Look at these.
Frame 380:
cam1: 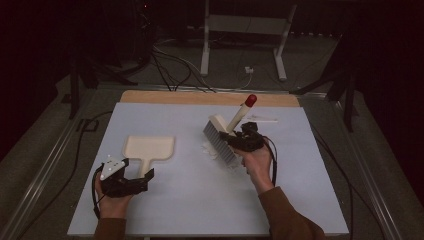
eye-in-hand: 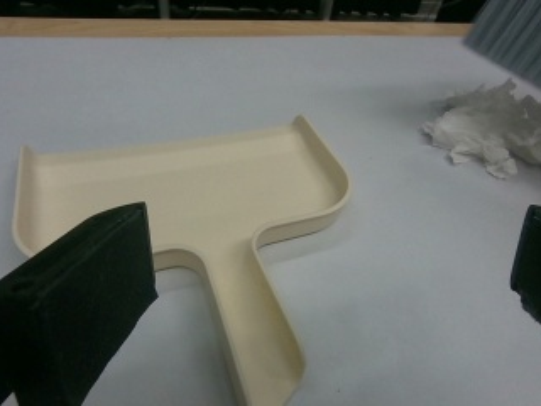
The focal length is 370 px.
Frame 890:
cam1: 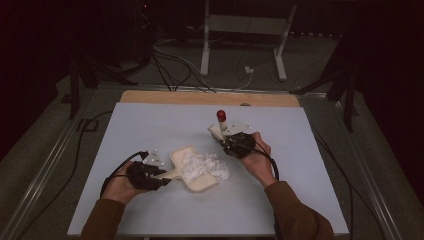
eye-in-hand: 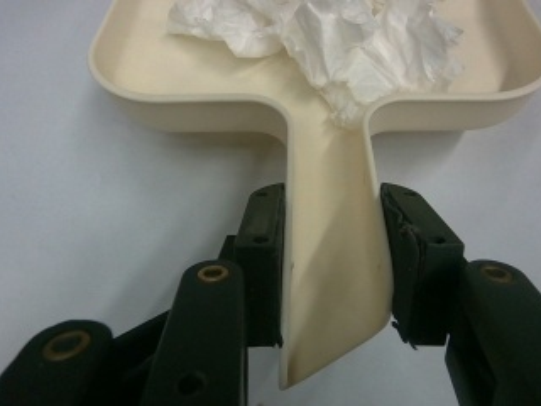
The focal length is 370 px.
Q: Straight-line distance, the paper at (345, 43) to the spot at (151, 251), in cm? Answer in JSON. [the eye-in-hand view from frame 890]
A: {"result_cm": 11.7}
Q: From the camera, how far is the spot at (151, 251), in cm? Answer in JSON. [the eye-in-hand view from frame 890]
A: {"result_cm": 15.3}
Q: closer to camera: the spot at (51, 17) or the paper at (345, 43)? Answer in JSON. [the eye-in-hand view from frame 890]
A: {"result": "paper at (345, 43)"}
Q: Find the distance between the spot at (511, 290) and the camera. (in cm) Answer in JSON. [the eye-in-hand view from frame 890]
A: {"result_cm": 6.3}
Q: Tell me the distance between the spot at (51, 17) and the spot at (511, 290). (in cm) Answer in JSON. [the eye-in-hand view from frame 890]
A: {"result_cm": 22.6}
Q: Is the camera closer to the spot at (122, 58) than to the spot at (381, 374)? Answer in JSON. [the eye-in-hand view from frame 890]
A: {"result": false}
